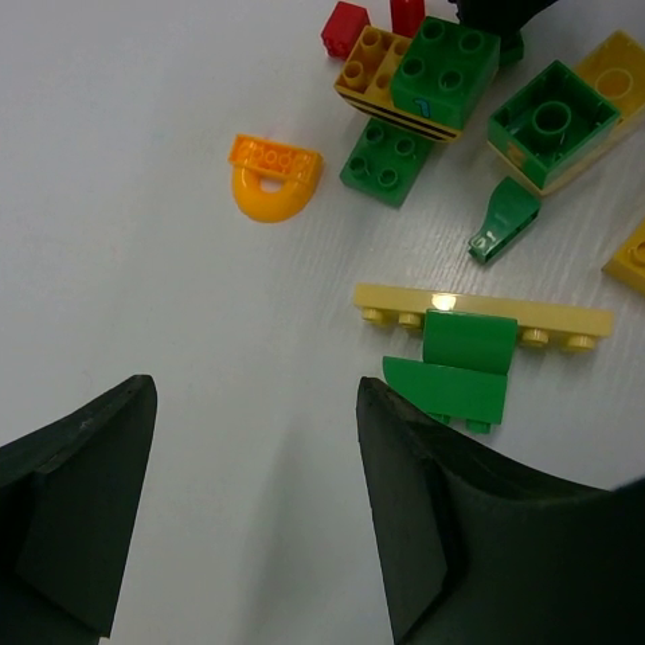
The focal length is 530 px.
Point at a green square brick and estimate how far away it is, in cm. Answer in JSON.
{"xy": [558, 120], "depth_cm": 19.6}
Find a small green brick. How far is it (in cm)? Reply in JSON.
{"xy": [387, 157], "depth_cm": 24.5}
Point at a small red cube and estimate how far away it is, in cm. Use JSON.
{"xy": [340, 34], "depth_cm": 25.4}
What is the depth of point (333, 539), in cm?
24.1
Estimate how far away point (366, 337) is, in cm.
24.7
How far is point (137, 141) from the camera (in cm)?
30.8
